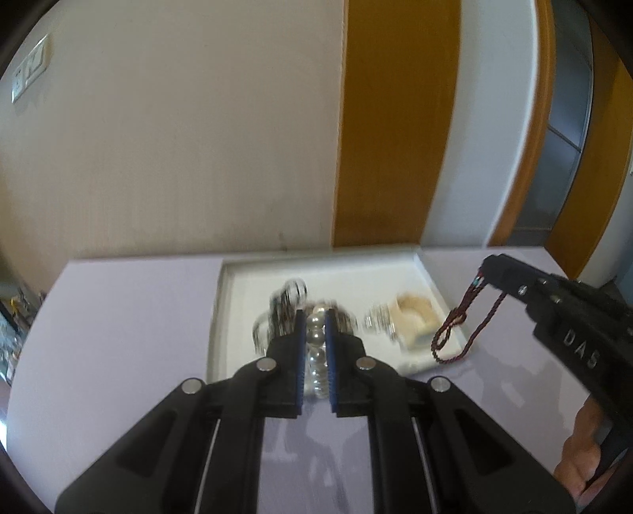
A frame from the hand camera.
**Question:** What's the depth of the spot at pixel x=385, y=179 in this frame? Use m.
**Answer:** 0.333 meters.

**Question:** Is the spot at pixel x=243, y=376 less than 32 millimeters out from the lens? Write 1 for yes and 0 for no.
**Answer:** 0

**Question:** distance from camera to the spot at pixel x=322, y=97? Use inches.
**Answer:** 10.3 inches.

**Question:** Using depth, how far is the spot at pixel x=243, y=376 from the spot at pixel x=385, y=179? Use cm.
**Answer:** 32.9 centimeters.

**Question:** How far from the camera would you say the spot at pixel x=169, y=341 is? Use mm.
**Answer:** 254 millimeters.

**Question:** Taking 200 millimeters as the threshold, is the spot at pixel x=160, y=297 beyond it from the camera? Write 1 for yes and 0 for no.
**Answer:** 1

